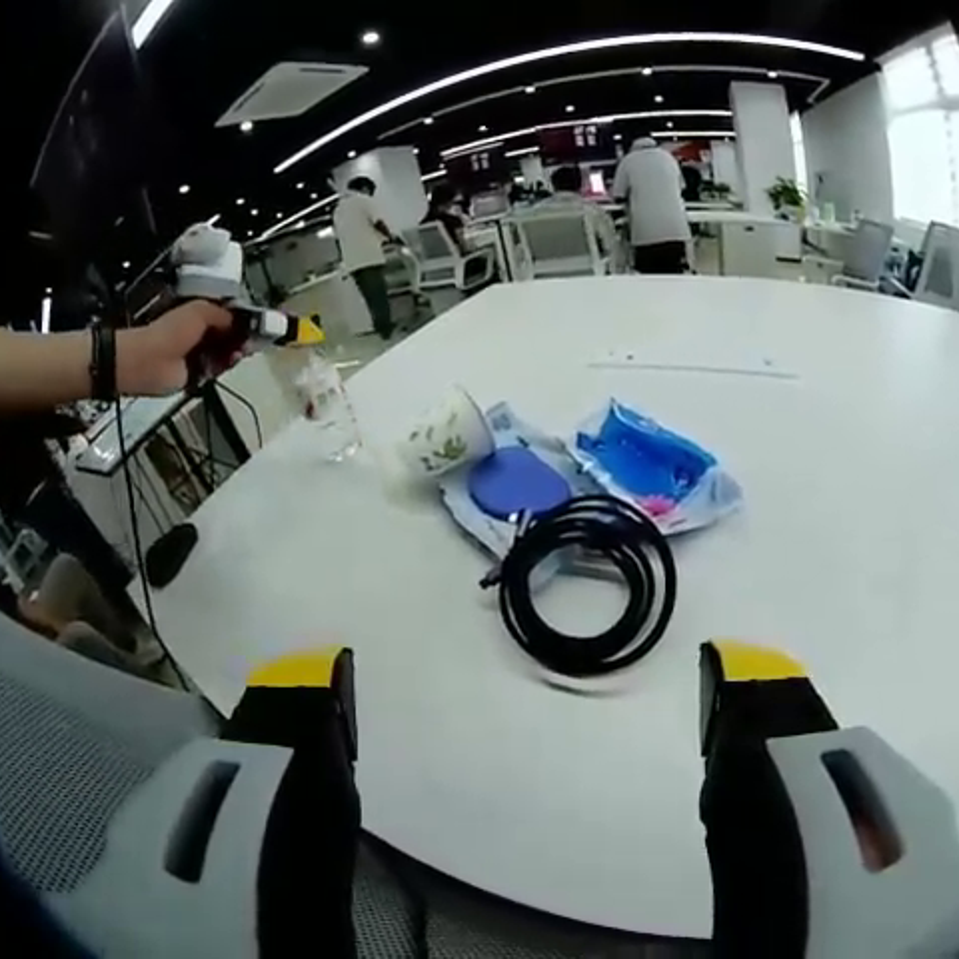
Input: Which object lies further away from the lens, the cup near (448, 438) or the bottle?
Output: The bottle
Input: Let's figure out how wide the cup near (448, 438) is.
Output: 2.2 inches
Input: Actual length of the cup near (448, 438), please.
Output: 3.4 inches
